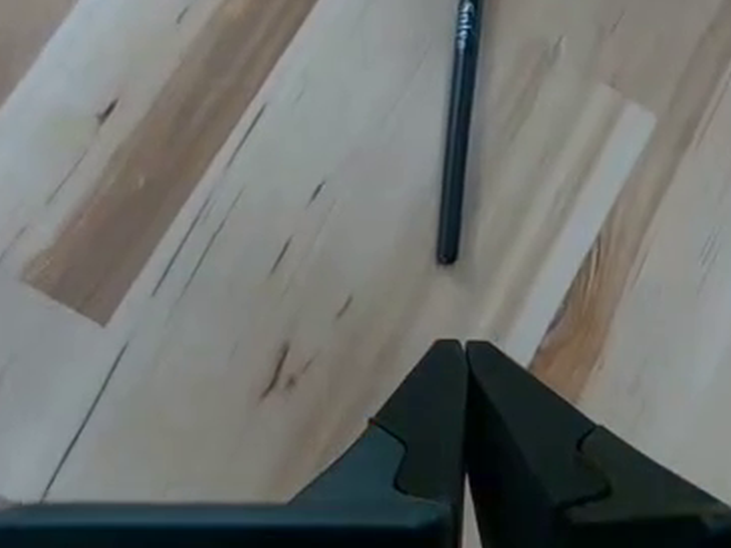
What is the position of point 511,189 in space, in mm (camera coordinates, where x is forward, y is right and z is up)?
(156, 36, 21)

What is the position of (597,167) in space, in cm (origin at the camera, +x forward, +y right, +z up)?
(15.9, 5.8, 2.7)

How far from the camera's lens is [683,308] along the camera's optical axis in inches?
6.27

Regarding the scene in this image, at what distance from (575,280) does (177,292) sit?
9.3 centimetres

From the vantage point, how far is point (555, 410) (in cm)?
7.8

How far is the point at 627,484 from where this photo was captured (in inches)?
2.39

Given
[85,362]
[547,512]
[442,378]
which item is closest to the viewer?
[547,512]

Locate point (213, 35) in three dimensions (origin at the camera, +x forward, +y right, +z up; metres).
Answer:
(0.151, -0.034, 0.055)

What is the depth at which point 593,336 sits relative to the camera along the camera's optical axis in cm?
15.6

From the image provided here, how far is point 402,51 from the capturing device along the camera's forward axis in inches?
6.11

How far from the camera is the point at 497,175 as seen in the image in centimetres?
15.6

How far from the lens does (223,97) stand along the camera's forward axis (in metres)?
0.150

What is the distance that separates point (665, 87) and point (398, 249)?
8.2 centimetres

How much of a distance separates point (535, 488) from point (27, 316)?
11.9cm

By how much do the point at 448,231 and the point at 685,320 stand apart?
6.5 cm

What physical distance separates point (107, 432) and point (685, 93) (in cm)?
16.1

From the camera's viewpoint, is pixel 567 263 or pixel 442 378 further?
pixel 567 263

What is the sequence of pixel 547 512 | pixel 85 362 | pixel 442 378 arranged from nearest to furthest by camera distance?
1. pixel 547 512
2. pixel 442 378
3. pixel 85 362

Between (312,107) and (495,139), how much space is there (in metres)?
0.044

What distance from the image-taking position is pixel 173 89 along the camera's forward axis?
14.9 centimetres

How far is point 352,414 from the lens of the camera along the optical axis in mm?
149

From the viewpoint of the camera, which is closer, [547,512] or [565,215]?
[547,512]

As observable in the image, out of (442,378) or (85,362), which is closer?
(442,378)
